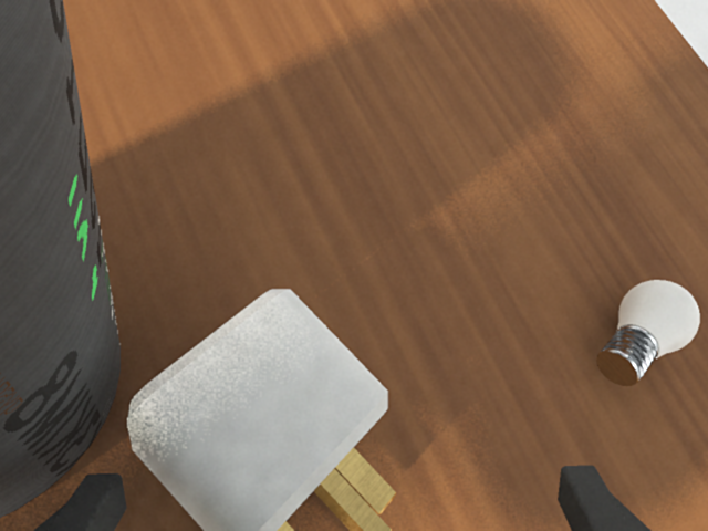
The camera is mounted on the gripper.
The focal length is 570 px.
the charger seen at x=263, y=423 depth (from camera):
0.105 m.
depth diff the surface at x=690, y=208 - the bulb seen at x=648, y=330:
0.062 m.
distance from camera to the surface at x=408, y=248:
0.183 m.
straight-line distance the surface at x=330, y=149 to the surface at x=408, y=248:
0.042 m.
depth at the surface at x=106, y=124:
0.171 m.
the surface at x=142, y=77 z distance from camera:
0.182 m.
